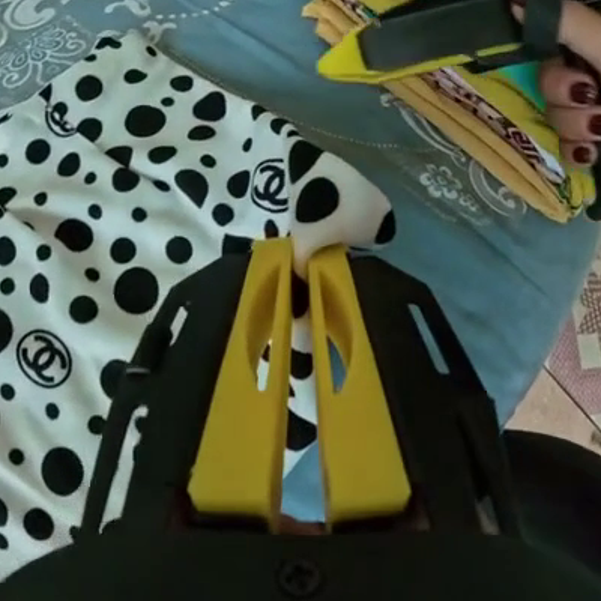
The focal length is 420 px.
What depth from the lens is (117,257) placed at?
1.096ft

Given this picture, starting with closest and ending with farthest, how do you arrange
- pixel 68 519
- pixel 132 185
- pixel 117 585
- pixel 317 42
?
pixel 117 585 < pixel 68 519 < pixel 132 185 < pixel 317 42

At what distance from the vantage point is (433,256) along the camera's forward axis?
0.390 meters

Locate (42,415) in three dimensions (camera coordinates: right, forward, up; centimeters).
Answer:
(-20.3, 29.2, -9.5)

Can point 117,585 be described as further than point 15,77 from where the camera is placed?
No

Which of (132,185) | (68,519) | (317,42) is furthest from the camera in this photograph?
(317,42)

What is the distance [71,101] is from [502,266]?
47.1 cm

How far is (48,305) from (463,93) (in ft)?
1.499

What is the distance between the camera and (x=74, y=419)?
0.975 feet

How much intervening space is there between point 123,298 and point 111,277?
0.071 ft

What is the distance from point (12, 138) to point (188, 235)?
211 mm

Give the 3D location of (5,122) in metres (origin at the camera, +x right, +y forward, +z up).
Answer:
(-0.298, 0.335, 0.171)

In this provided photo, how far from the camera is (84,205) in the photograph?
1.105ft

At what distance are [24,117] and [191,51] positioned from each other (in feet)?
0.640

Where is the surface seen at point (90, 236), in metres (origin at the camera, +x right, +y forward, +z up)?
(-0.181, 0.333, 0.052)

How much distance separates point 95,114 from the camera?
14.12 inches

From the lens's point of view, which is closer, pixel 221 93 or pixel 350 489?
pixel 350 489

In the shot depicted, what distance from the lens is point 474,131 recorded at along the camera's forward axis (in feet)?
1.363

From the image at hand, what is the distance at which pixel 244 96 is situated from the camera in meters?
0.403

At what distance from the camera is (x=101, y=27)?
396mm

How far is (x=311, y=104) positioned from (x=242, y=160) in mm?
108

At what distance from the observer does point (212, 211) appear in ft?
1.172
